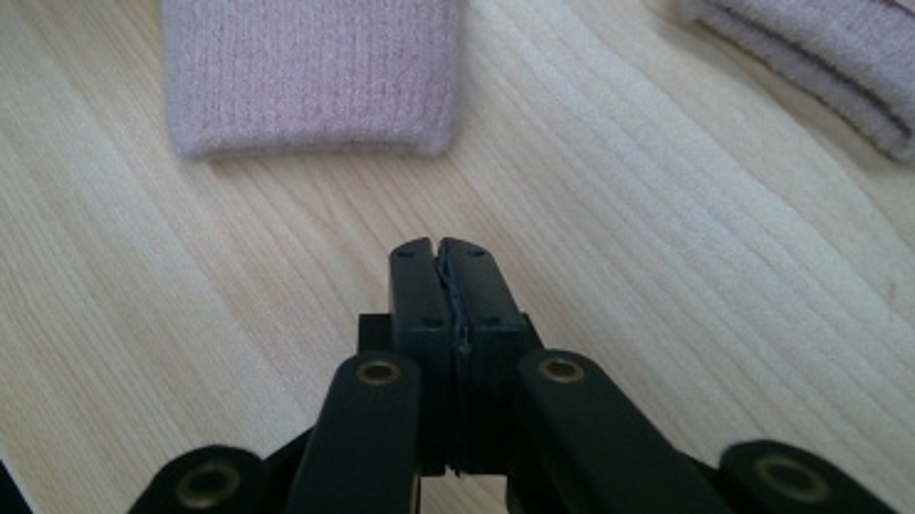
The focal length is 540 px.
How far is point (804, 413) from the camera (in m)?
0.134
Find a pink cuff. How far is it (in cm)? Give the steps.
Pixel: (307, 53)
Endpoints: (164, 53), (463, 53)
Size in pixels = 463 - 164 = 299 px
Physical size ≈ 8.5 cm
Depth = focal length · physical size / size in pixels = 540 · 8.5 / 299 = 15.4 cm
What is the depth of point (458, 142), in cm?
15.2
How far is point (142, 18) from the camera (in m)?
0.167
